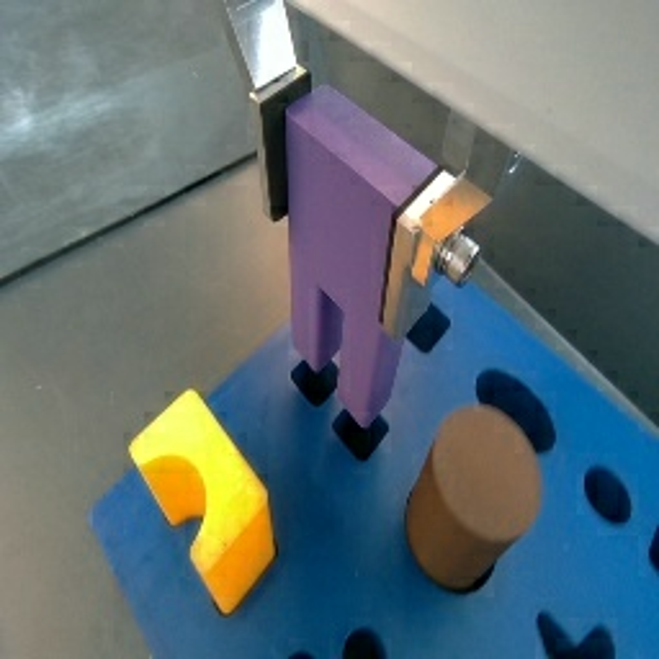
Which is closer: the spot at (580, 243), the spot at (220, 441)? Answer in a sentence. Looking at the spot at (580, 243) and the spot at (220, 441), the camera sits closer to the spot at (220, 441).
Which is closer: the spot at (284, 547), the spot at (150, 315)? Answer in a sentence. Looking at the spot at (284, 547) and the spot at (150, 315), the camera sits closer to the spot at (284, 547).
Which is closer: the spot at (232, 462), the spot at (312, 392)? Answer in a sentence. Looking at the spot at (232, 462) and the spot at (312, 392), the camera sits closer to the spot at (232, 462).
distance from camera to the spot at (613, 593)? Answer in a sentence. The spot at (613, 593) appears at a camera distance of 17.7 cm.
